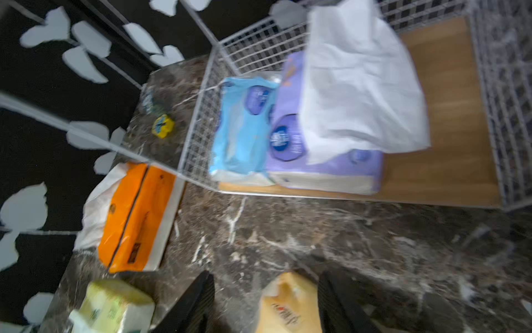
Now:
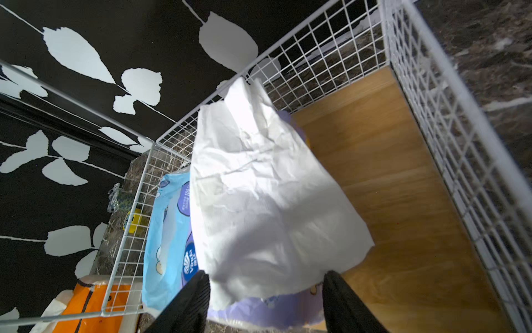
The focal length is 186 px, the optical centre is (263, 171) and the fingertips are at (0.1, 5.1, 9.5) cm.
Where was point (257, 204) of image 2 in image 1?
[362, 95]
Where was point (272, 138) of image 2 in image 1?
[382, 47]
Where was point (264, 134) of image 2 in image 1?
[375, 42]
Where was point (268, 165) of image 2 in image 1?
[378, 66]
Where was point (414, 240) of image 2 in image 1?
[452, 146]
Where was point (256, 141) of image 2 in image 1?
[366, 47]
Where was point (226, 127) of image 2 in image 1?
[341, 30]
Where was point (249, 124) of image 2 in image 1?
[361, 32]
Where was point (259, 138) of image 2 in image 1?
[369, 44]
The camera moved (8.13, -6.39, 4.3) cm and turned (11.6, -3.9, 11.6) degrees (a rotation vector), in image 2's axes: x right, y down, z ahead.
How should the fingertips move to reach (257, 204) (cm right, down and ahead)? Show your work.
Match in image 1: (362, 95)
Lens distortion: small
With the camera's turn undone = (362, 95) rotated by (-11.6, 3.9, -11.6) degrees = (358, 116)
Disparity in x = 358 - 257 = 101 px
Pixels from centre = 358 - 263 = 95 px
Depth = (focal length * move right - pixels from centre * move ahead) / disparity = (186 * 8.13 - 95 * 4.3) / 101 = (1512.18 - 408.5) / 101 = 1103.68 / 101 = 10.9 cm
Right of the camera = (x - centre x) * depth / focal length = (257 - 263) * 10.9 / 186 = -0.4 cm
Down from the camera = (y - centre y) * depth / focal length = (204 - 171) * 10.9 / 186 = 1.9 cm
Offset = (right, down, depth) - fingertips = (-0.4, 1.9, 10.9) - (0.1, 5.1, 9.5) = (-0.5, -3.2, 1.4) cm
Between the fingers? no
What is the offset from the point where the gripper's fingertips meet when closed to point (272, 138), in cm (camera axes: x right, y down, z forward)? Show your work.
Match in image 1: (382, 47)
Lens distortion: small
With the camera's turn undone = (382, 47) rotated by (-11.6, 3.9, -11.6) degrees = (363, 72)
Disparity in x = 363 - 272 = 91 px
Pixels from centre = 363 - 263 = 100 px
Depth = (focal length * move right - pixels from centre * move ahead) / disparity = (186 * 8.13 - 100 * 4.3) / 91 = (1512.18 - 430) / 91 = 1082.18 / 91 = 11.9 cm
Right of the camera: about 0.6 cm
Down from the camera: about -1.9 cm
Offset = (right, down, depth) - fingertips = (0.6, -1.9, 11.9) - (0.1, 5.1, 9.5) = (0.5, -7.0, 2.4) cm
Between the fingers? no
